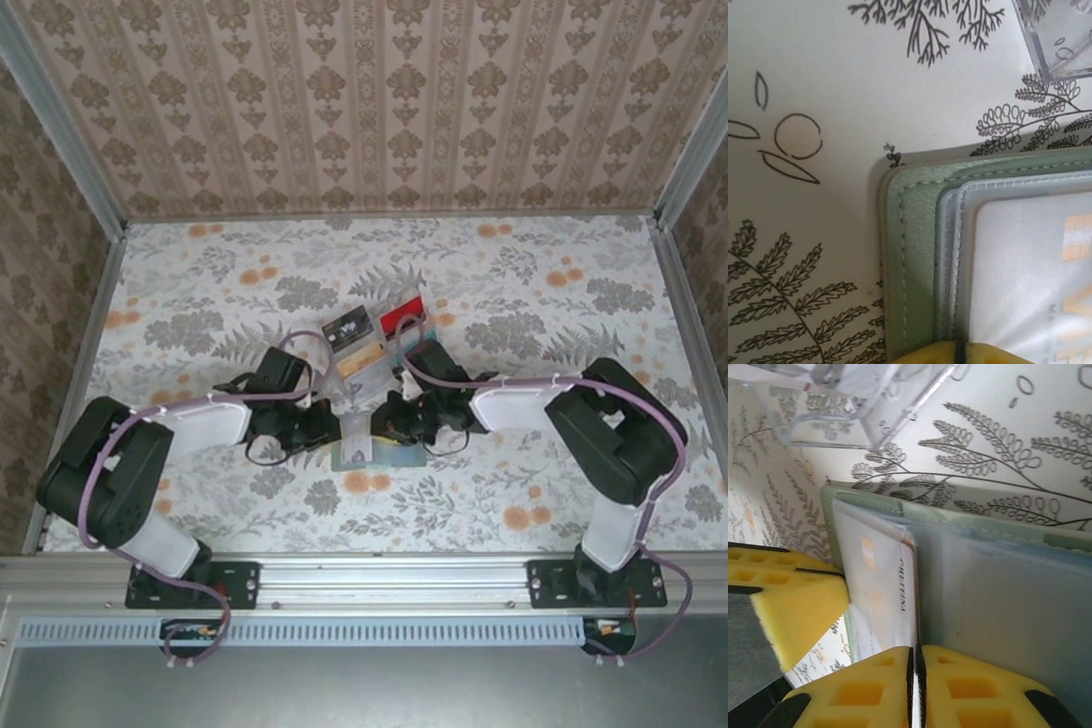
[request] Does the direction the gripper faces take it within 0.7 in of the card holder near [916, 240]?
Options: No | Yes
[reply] No
